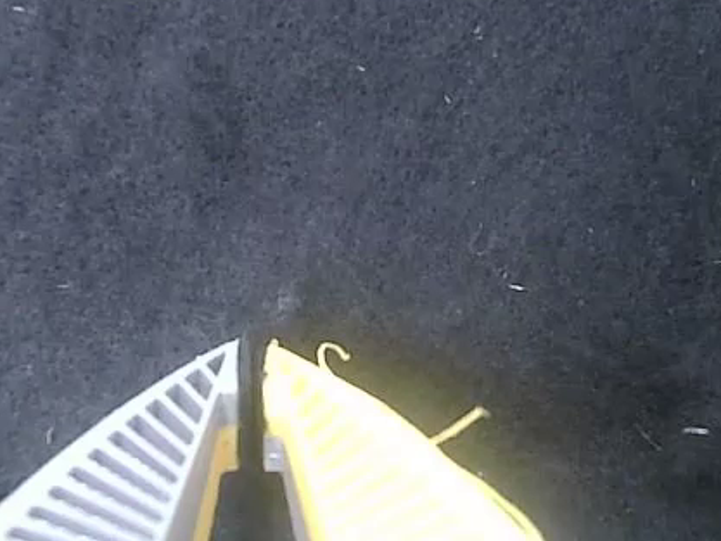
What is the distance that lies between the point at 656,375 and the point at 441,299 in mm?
40

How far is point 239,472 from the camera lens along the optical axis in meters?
0.13

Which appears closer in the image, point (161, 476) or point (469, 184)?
point (161, 476)

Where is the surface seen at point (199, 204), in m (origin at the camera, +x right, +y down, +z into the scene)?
(-0.027, -0.011, 0.131)

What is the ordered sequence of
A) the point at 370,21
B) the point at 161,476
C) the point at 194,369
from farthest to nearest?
1. the point at 370,21
2. the point at 194,369
3. the point at 161,476

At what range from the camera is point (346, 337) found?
0.13 meters

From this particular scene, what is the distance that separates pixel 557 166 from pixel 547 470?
0.171ft

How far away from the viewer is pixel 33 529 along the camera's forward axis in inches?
3.18

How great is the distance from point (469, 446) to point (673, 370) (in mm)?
38

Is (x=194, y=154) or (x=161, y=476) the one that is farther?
(x=194, y=154)

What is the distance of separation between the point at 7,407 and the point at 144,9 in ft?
0.23

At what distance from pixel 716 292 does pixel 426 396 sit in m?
0.05

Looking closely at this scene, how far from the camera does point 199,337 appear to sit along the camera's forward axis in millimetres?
131

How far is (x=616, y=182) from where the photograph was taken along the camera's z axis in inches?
5.46

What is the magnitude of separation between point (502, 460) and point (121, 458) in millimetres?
69

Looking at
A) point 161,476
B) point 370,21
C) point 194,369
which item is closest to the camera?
point 161,476

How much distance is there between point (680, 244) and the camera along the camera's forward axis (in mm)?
140

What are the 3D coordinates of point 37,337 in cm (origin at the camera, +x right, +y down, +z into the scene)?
(-5.3, 1.1, 12.8)

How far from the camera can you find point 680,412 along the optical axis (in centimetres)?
14.0

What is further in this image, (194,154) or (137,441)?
(194,154)

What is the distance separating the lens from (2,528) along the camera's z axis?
81 millimetres

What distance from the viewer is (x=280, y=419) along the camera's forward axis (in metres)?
0.11

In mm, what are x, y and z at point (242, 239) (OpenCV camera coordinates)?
(-20, -5, 132)
